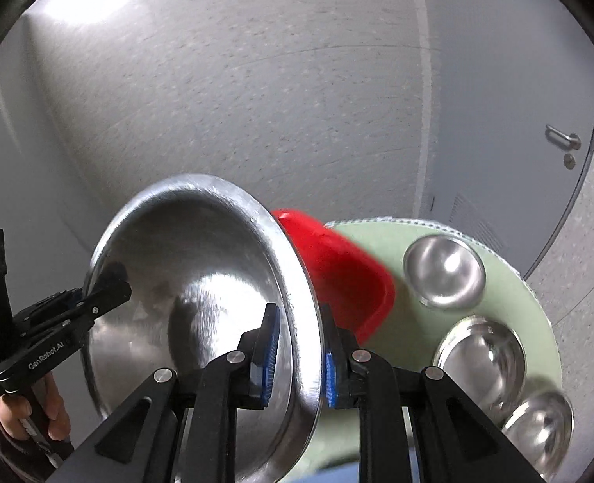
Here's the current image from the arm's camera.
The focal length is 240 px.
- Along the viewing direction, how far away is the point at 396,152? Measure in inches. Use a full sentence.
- The depth of the point at 396,152 is 48.0 inches.
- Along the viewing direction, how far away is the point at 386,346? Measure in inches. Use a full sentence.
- The depth of the point at 386,346 is 9.7 inches.
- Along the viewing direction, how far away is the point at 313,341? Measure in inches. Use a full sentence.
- The depth of the point at 313,341 is 3.5 inches.
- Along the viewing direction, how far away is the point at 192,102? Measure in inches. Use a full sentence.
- The depth of the point at 192,102 is 35.2 inches.
